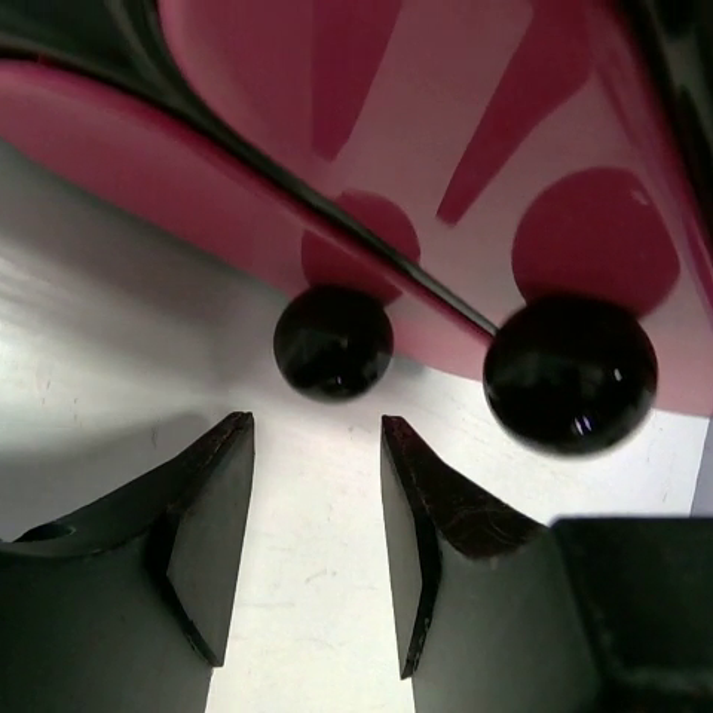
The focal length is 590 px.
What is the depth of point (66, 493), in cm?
13.6
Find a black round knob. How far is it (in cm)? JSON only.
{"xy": [334, 339], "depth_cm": 13.2}
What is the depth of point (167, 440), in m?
0.155
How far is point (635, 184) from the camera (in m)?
0.063
